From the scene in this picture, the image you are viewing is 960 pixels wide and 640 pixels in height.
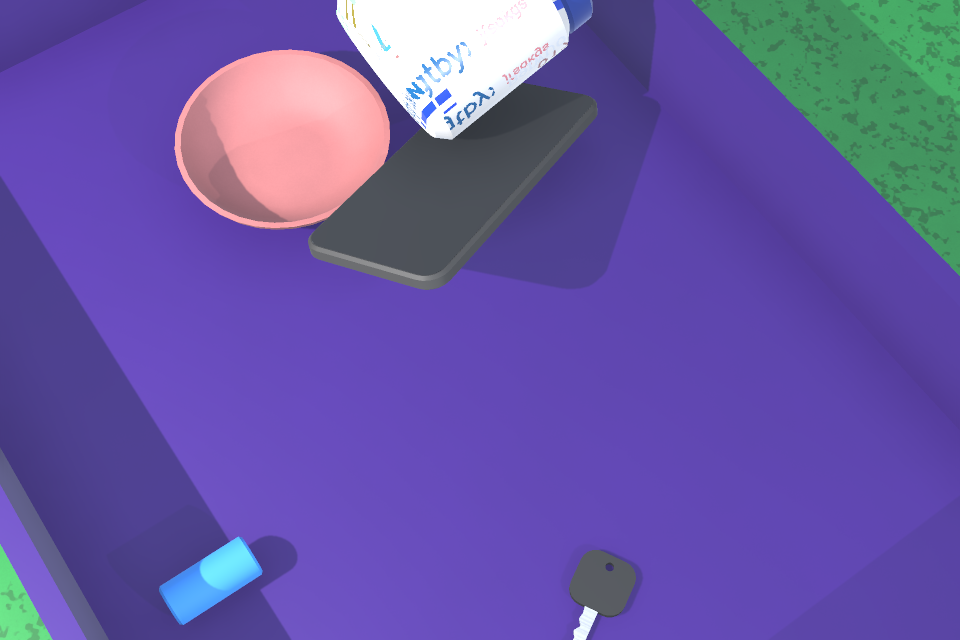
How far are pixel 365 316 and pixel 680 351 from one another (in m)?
0.156

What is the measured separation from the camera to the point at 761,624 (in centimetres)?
56.7

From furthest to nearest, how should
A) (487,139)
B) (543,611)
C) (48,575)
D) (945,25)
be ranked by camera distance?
(945,25), (487,139), (543,611), (48,575)

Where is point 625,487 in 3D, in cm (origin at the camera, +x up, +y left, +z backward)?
(-7.8, -6.8, -59.4)

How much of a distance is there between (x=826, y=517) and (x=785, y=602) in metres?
0.046

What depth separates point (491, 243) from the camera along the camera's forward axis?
652 mm

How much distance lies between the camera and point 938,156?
26.91 inches

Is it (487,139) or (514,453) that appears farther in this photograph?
(487,139)

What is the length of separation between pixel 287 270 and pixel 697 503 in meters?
0.232

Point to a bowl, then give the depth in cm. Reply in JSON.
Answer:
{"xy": [281, 138], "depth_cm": 67.3}

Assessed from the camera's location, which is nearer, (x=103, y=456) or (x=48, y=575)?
(x=48, y=575)

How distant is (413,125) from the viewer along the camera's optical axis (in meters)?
0.683

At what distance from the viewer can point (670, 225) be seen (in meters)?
0.658

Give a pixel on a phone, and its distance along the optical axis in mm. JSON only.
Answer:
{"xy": [451, 189], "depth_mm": 611}

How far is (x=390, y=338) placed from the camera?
2.056ft

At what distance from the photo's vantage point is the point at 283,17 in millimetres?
714

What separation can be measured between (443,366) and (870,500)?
210mm

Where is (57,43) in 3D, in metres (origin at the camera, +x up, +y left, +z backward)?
(0.152, 0.232, -0.703)

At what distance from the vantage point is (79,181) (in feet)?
2.179
